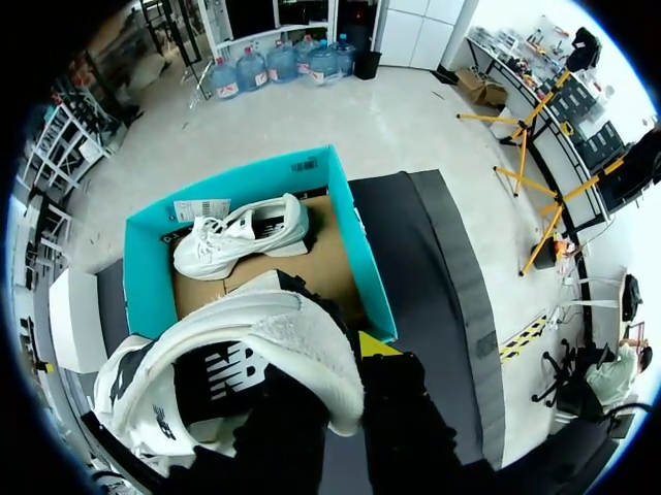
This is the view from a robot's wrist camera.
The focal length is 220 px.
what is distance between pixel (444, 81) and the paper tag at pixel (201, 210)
2.99 m
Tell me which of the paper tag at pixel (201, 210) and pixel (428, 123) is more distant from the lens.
Pixel (428, 123)
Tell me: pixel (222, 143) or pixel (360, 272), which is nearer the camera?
Pixel (360, 272)
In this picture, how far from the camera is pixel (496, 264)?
1.27 m
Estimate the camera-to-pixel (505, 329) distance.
1.16 m
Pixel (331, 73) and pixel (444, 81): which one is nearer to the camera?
Pixel (331, 73)
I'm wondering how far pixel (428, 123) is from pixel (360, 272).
1.87 m
